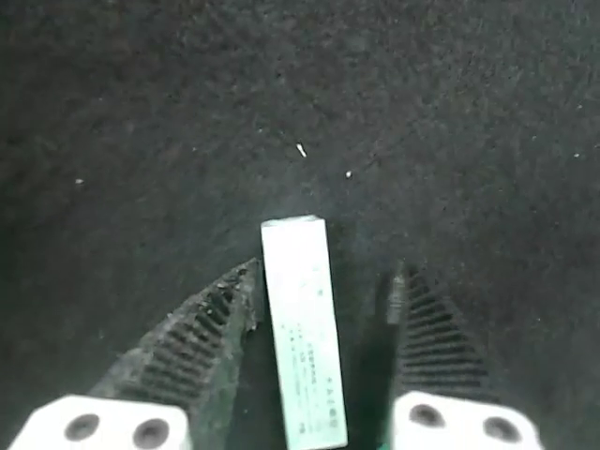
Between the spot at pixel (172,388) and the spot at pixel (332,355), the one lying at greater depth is the spot at pixel (332,355).
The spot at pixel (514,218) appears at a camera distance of 135 mm.
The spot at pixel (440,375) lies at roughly 90 mm from the camera.
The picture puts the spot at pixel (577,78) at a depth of 135 mm.
